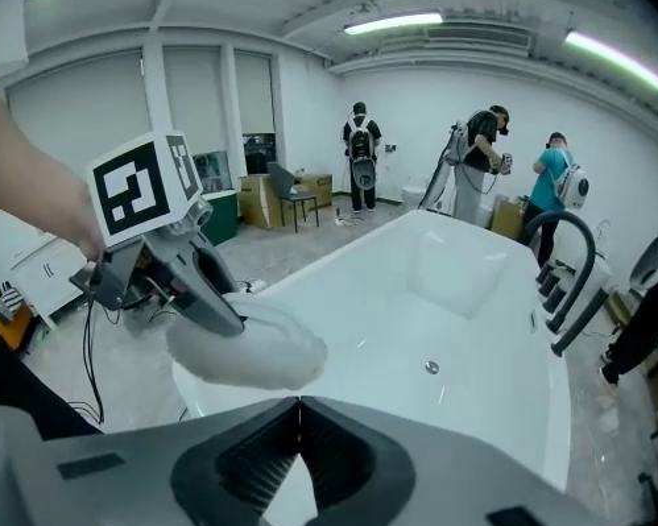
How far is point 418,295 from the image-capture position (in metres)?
1.18

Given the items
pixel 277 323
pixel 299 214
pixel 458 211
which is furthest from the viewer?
pixel 299 214

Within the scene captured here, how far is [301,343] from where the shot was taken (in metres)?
0.21

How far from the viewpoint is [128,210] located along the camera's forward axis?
0.09 metres

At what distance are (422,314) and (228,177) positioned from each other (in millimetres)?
3050

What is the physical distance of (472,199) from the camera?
1.37 metres

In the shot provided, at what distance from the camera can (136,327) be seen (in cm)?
98.6

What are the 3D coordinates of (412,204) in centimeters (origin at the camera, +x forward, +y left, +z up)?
(298.2, -126.2, 89.8)

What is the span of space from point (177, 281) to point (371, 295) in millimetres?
814

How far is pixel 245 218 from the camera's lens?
2538 millimetres

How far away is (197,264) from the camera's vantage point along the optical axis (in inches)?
6.35

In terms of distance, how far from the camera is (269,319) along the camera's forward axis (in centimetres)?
20.7

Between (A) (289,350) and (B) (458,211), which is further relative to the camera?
(B) (458,211)

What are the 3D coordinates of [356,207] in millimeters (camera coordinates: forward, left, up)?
(3250, -452, 899)

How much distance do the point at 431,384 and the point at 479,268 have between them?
2.334 ft

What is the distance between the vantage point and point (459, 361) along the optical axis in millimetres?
771

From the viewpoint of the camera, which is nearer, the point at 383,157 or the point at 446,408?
the point at 446,408

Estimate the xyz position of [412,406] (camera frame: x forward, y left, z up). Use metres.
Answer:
(0.597, -0.324, -0.511)

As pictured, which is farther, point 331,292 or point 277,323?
point 331,292

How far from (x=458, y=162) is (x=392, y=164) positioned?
2.23 metres

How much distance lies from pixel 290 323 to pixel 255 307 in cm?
4.5

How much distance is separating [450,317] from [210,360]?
120.4cm

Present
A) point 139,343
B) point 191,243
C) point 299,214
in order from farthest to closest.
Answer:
point 299,214 → point 139,343 → point 191,243
